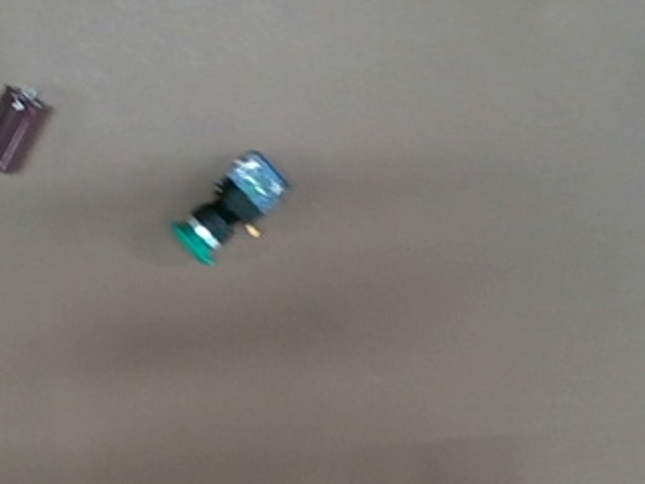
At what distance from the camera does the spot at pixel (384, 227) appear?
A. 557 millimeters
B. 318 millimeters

A

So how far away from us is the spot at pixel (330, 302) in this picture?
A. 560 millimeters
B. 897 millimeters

A

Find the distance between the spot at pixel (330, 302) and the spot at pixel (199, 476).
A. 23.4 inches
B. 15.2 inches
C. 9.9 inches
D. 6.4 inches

D

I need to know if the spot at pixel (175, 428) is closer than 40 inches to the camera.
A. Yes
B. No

A

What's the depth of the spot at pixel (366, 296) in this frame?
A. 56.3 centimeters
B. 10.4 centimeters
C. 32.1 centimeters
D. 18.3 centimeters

A

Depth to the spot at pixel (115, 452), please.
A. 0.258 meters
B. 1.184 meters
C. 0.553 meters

C

